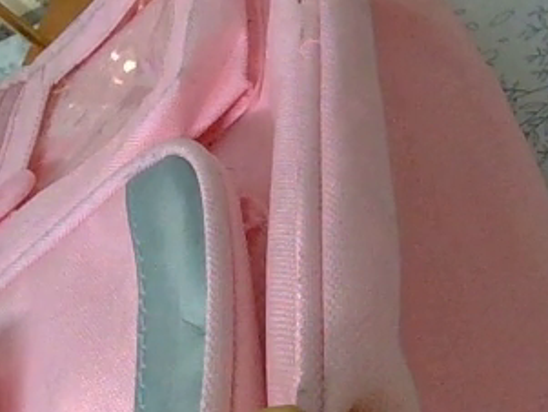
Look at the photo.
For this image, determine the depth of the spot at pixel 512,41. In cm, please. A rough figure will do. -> ~28 centimetres
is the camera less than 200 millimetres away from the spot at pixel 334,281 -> Yes
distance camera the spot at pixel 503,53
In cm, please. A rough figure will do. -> ~28 centimetres
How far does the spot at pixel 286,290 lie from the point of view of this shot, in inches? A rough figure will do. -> ~4 inches
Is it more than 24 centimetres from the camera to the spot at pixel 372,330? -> No
